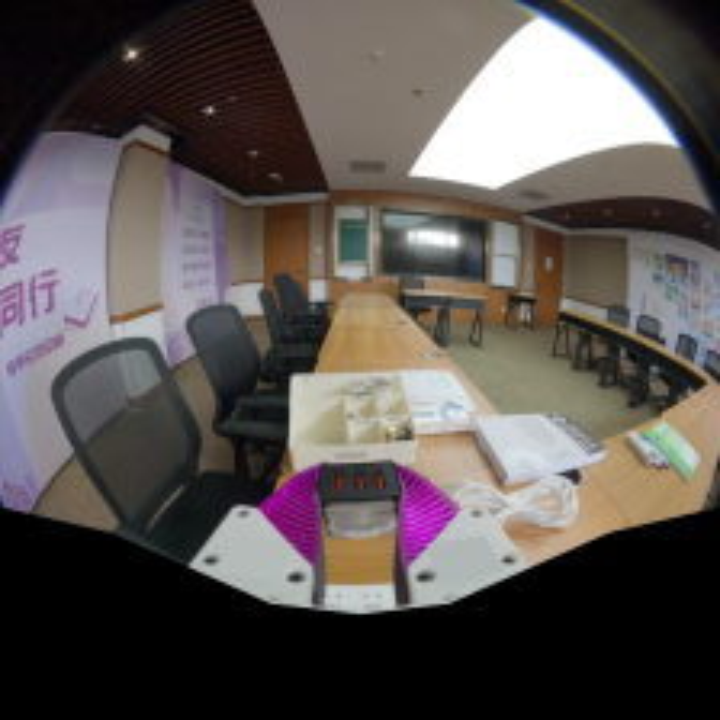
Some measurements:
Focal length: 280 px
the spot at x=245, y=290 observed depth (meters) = 4.87
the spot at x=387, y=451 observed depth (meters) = 0.45
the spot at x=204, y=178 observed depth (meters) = 2.85
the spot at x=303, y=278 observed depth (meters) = 5.46
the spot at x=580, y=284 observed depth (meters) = 5.06
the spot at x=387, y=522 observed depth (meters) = 0.13
